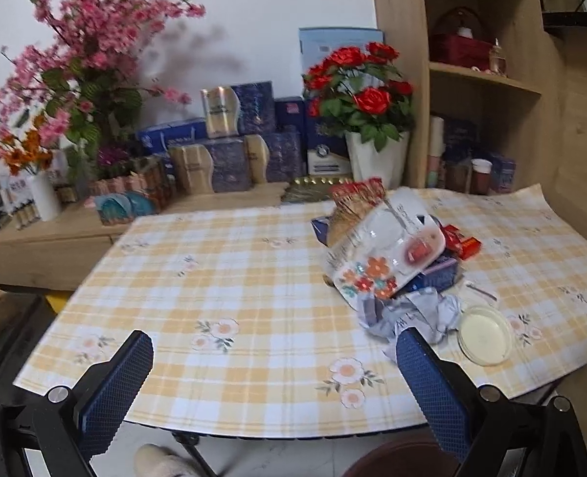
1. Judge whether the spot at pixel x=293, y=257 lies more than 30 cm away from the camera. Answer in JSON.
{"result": true}
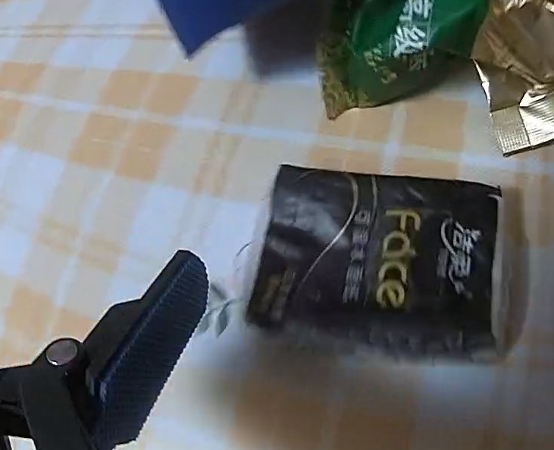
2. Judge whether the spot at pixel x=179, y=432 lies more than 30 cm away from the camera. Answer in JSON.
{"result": false}
